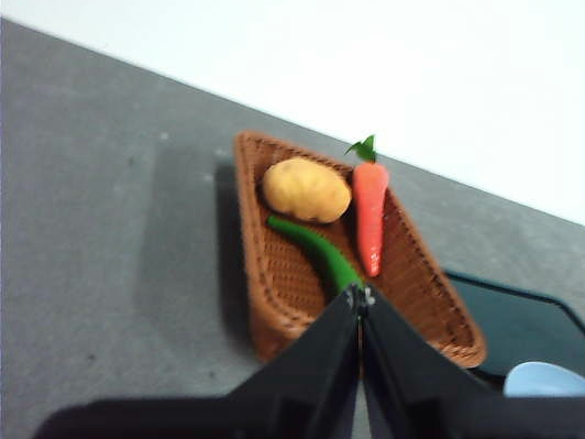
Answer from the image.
With a reach of 70 centimetres from the fingertips, would the gripper be unable to touch the potato at [306, 187] without moving the arm?

no

In this photo, is the basket at [286, 276] on the right or the left side of the gripper?

left

Picture-wise, does getting the plate at [543, 377] to the potato at [306, 187] require moving it down or up?

up

Will the fingertips go beyond the pepper at [313, 249] if the gripper is pushed forward 15 centimetres?

no

